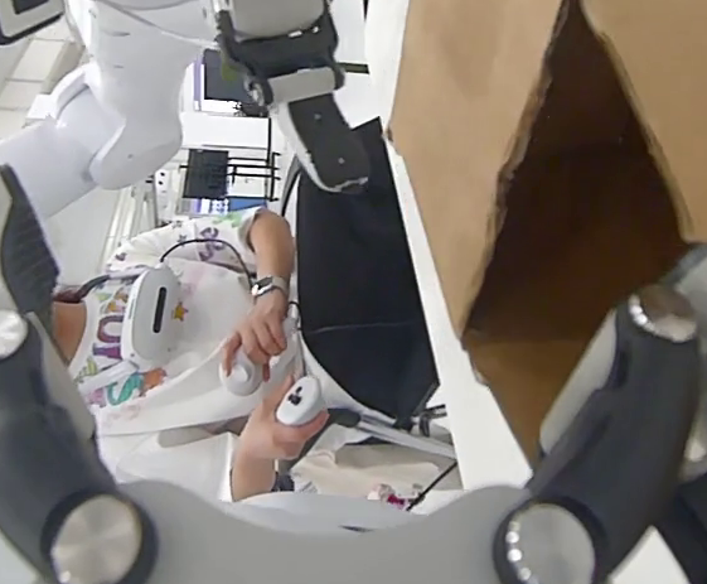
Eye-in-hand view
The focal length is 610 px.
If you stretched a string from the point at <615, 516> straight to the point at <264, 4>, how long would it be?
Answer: 20.2 cm
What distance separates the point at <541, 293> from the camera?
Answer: 14.8 cm
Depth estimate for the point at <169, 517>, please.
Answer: 7.0 cm
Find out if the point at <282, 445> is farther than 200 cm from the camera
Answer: no
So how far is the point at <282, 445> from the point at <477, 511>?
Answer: 87.4 cm
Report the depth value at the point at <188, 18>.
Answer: 35.6 cm
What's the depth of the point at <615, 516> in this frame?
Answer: 6.8 cm
